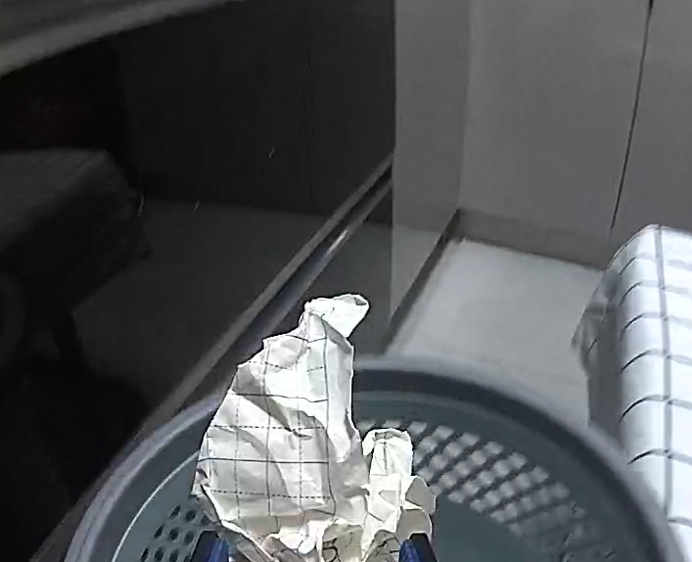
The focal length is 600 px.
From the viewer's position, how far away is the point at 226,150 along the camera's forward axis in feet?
1.375

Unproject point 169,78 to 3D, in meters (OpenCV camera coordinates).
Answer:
(-0.104, -0.127, 0.343)

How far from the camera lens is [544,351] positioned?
105.3 centimetres

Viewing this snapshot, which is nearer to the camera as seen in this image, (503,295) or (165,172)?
(165,172)

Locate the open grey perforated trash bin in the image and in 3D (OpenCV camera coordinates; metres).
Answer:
(559, 486), at (0.110, 0.100, 0.278)

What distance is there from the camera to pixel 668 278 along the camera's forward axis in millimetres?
444

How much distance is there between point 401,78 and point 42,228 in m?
0.599

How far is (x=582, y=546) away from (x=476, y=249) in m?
1.118

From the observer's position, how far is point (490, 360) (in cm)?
102.3

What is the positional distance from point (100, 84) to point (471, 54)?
102.2cm

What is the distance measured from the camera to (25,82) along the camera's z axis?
0.792 feet

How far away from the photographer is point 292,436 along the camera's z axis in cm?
11.3

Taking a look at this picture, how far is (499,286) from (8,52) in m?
1.107

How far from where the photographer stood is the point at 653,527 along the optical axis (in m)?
0.218

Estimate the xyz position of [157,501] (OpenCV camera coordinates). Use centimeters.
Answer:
(-9.1, 10.4, 26.3)

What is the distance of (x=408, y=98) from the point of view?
824mm

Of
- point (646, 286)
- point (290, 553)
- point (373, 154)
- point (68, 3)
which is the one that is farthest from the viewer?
point (373, 154)

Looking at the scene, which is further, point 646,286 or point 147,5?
point 646,286
